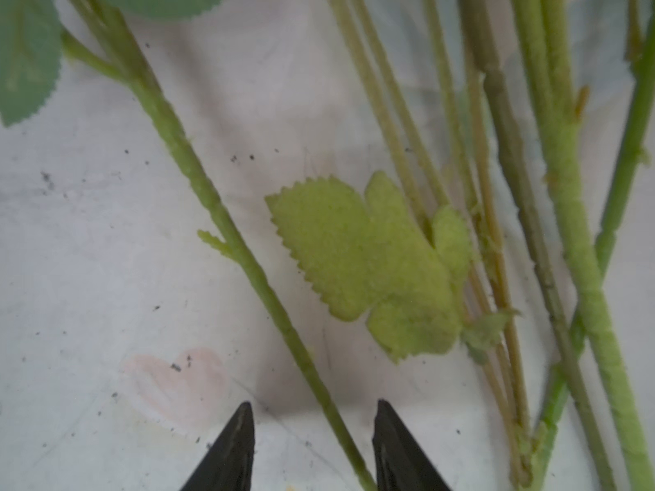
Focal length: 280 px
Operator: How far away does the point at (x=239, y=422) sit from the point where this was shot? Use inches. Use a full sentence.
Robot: The camera sees the point at (x=239, y=422) at a depth of 2.9 in.
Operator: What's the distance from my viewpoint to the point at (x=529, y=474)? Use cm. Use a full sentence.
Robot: The point at (x=529, y=474) appears at a camera distance of 10.5 cm.
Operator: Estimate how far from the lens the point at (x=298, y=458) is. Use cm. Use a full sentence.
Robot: From where the picture was taken, the point at (x=298, y=458) is about 10.2 cm away.
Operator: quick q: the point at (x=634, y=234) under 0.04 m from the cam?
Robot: No
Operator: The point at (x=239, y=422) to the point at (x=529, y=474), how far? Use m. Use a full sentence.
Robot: Taking depth into account, the point at (x=239, y=422) and the point at (x=529, y=474) are 0.112 m apart.
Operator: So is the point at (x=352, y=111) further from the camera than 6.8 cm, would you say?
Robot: Yes
